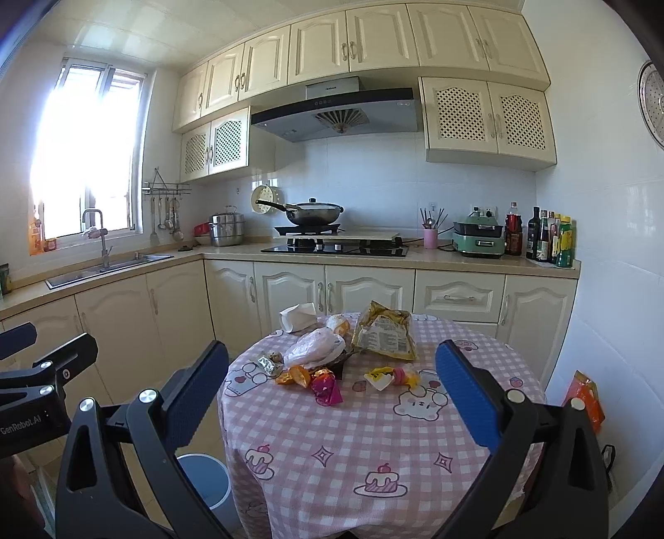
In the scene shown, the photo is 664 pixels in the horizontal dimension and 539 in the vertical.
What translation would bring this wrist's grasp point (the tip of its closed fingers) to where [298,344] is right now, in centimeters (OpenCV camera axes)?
(-5.9, 9.3, 30.0)

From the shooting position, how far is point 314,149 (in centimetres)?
168.7

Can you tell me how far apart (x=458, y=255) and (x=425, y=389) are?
0.95m

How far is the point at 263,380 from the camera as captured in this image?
406 millimetres

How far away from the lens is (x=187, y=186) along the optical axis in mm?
1869

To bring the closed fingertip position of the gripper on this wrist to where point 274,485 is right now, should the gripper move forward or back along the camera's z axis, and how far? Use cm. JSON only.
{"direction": "forward", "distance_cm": 7.5}

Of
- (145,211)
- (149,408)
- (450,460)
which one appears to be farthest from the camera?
(145,211)

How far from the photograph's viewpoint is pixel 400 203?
1560 mm

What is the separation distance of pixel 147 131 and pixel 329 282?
1.83 meters

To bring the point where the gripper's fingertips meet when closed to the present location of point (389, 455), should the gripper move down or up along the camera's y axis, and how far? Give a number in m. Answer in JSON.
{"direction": "down", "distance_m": 0.185}

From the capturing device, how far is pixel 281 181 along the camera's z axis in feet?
5.97

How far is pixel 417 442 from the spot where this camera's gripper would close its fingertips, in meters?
0.25

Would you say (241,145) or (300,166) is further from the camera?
(300,166)

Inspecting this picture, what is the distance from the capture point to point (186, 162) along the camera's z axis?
1.75 meters

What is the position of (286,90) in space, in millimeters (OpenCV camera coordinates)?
(-275, -1096, 1266)

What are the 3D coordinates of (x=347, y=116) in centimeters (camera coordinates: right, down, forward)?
(9.3, -85.9, 124.9)

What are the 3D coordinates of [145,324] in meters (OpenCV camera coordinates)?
(-0.976, 0.284, 1.063)

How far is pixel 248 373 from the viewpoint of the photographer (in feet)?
1.39

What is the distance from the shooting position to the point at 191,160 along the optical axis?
172.4cm

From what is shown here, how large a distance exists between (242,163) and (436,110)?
1259mm

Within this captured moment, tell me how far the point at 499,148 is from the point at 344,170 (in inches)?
39.74

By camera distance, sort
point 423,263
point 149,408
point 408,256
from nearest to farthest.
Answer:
point 149,408
point 423,263
point 408,256

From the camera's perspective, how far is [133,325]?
98.7cm

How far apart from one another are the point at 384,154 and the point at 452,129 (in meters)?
0.53

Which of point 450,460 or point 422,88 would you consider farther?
point 422,88

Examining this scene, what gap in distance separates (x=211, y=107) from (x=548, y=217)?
7.281 ft

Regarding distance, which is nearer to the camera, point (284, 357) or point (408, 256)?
point (284, 357)
